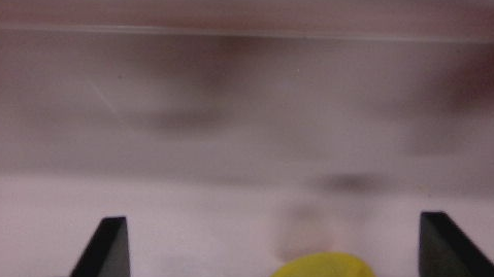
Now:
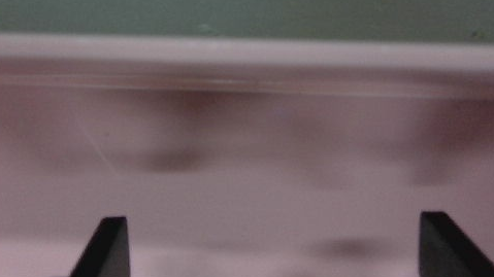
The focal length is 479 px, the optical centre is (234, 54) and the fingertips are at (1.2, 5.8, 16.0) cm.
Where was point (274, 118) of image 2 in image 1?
[279, 66]
